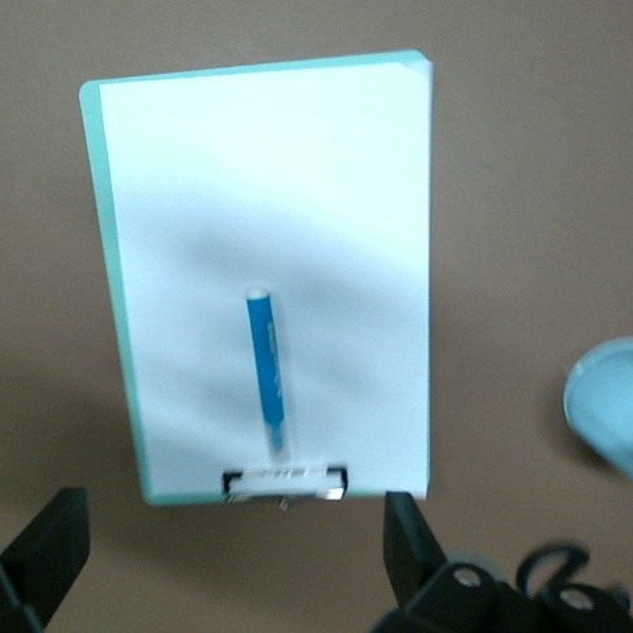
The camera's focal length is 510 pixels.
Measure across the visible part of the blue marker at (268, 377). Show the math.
True span ≈ 12.6 cm
Edge pixels: (257, 289), (279, 453)
Span in pixels = sqrt((279 - 257)^2 + (453 - 289)^2) = 165 px
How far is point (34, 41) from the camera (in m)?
0.323
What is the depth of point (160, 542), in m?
0.411
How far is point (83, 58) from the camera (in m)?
0.325
